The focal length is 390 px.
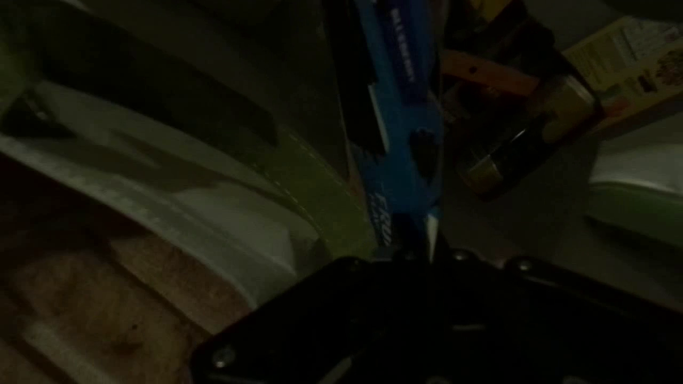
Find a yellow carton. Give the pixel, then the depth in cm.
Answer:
[629, 64], 39.2 cm

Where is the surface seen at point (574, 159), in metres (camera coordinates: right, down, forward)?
(0.267, -0.041, 0.454)

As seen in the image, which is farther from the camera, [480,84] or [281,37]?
[281,37]

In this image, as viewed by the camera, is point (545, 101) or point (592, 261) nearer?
point (545, 101)

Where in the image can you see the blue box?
[400, 139]

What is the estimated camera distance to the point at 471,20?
0.35 m

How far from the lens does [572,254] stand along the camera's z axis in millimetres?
512

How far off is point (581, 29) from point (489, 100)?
0.379ft

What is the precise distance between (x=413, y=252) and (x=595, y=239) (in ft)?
1.56

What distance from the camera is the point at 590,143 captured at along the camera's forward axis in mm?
441

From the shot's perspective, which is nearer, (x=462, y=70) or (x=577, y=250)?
(x=462, y=70)

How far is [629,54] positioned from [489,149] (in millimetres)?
161

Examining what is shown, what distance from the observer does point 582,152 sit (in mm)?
449

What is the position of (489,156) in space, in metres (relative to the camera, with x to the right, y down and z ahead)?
(0.152, -0.041, 0.410)

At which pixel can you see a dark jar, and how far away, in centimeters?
(529,139), 39.4 centimeters

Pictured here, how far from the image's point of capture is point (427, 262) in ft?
0.43

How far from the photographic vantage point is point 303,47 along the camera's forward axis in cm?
47.6

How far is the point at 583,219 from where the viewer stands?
494mm

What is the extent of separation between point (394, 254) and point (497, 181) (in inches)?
12.51

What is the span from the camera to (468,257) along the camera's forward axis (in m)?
0.13
